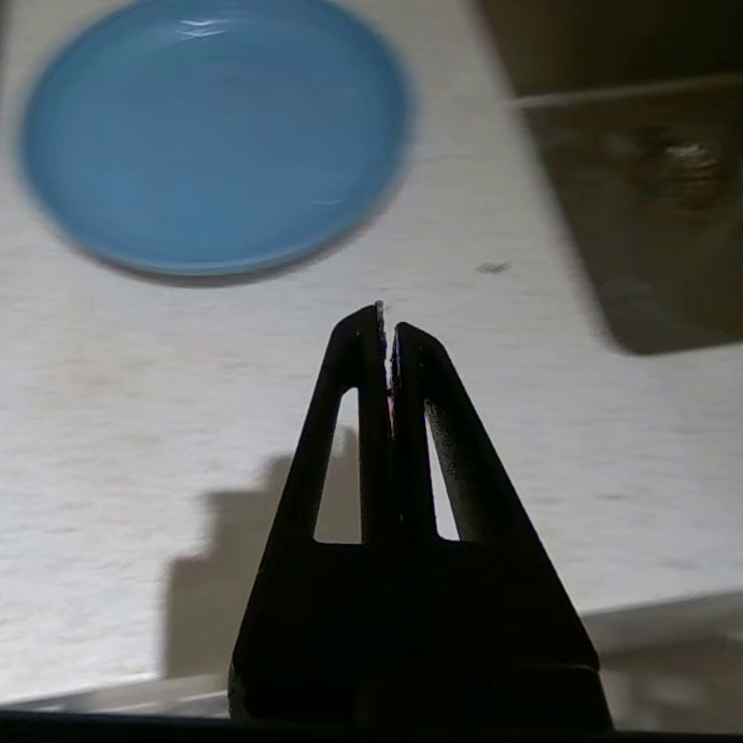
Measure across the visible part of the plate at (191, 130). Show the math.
Physical size ≈ 20.3 cm
Endpoints: (23, 130), (409, 130)
Size in pixels = 409 − 23 = 386 px
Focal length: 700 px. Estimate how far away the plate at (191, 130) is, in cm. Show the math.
Depth = focal length × physical size ÷ size in pixels = 700 × 20.3 ÷ 386 = 36.8 cm
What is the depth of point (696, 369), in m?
0.304
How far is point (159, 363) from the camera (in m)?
0.312
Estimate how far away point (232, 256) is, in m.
0.329
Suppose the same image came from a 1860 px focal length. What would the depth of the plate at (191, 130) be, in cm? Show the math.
Depth = focal length × physical size ÷ size in pixels = 1860 × 20.3 ÷ 386 = 97.8 cm
